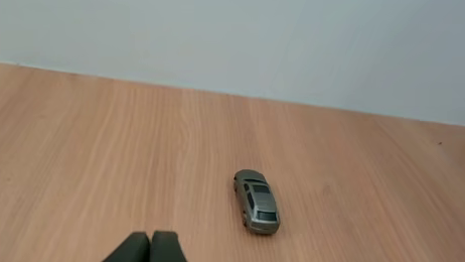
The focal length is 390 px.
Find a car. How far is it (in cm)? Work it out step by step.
Position in the image: (253, 191)
Edges: (241, 206), (273, 197)
Span in pixels = √((273 − 241)² + (206 − 197)²) = 33 px
Real span ≈ 2.6 cm
Distance from the camera = focal length × real span / span in pixels = 390 × 2.6 / 33 = 30.7 cm
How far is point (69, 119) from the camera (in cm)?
39.6
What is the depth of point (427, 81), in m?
0.494
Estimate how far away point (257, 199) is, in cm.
30.9
